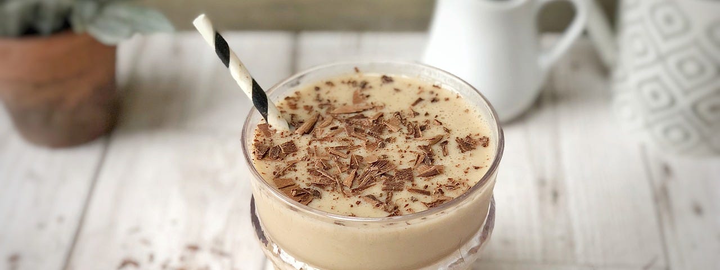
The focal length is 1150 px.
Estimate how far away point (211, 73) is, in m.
0.576
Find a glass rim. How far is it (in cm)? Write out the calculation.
Pixel: (382, 218)
Edge pixels: (243, 147), (500, 153)
Apparent size = √((500 - 243)² + (153 - 147)²) = 257 px
Real size ≈ 8.3 cm
Depth = focal length · real size / apparent size = 1150 · 8.3 / 257 = 37.1 cm
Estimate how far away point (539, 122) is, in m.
0.540
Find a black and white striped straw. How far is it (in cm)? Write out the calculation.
Pixel: (239, 73)
Edge pixels: (198, 16), (284, 130)
Apparent size = √((284 - 198)² + (130 - 16)²) = 143 px
Real size ≈ 4.9 cm
Depth = focal length · real size / apparent size = 1150 · 4.9 / 143 = 39.4 cm
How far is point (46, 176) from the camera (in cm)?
51.3
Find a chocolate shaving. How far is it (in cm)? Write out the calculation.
Pixel: (351, 108)
Edge pixels: (329, 112), (372, 106)
Apparent size = √((372 - 329)² + (112 - 106)²) = 43 px
Real size ≈ 1.5 cm
Depth = focal length · real size / apparent size = 1150 · 1.5 / 43 = 40.1 cm
